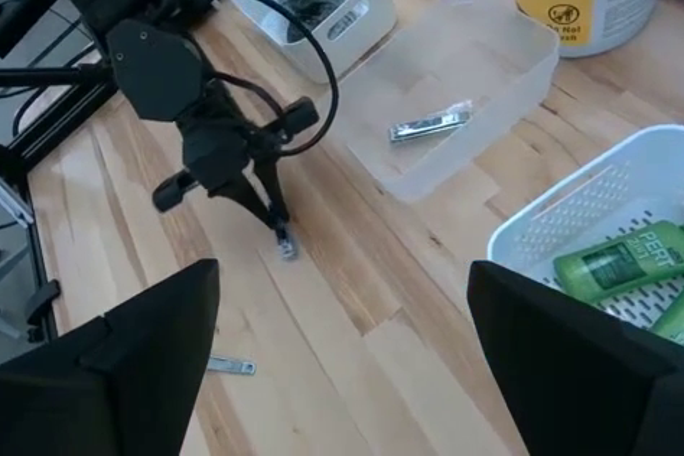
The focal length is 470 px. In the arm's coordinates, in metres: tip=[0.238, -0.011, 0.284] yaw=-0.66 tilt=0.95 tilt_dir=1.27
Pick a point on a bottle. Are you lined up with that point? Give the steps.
Bottle: pixel (657, 253)
Spot straight below the gripper: (491, 399)
Gap right in the image ~ 0.123 m
Gap up in the image ~ 0.081 m
Image right, in the arm's axes = (cos(yaw), sin(yaw)) = (cos(-0.66), sin(-0.66)) = (0.790, -0.613)
Image up, in the arm's axes = (-sin(yaw), cos(yaw)) = (0.613, 0.790)
Move = gap right * image right + gap up * image up = 0.123 * (0.790, -0.613) + 0.081 * (0.613, 0.790) = (0.147, -0.011) m
New position = tip + move = (0.238, -0.011) + (0.147, -0.011) = (0.385, -0.022) m
Length of the move = sqrt(0.147**2 + (-0.011)**2) = 0.147 m
Lined up (within 0.02 m)? 0.147 >= 0.02, so no
